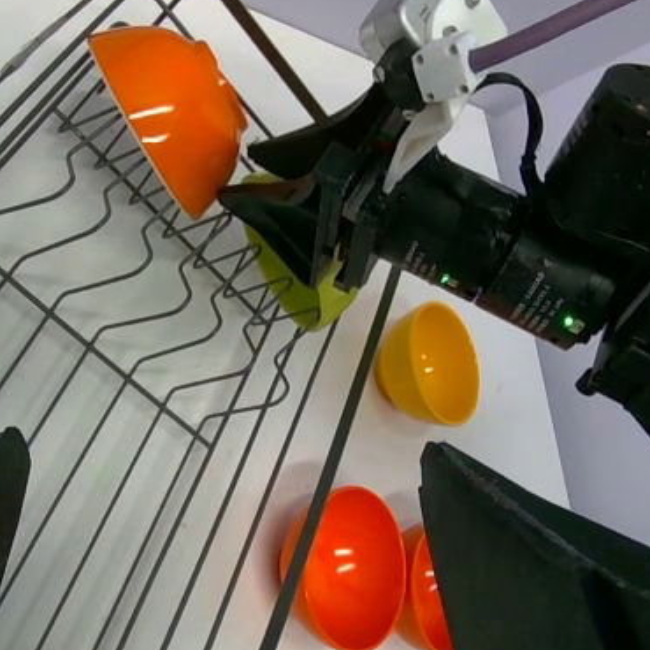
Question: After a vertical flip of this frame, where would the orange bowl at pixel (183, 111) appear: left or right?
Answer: left

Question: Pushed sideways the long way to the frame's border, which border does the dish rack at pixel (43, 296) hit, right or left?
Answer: right

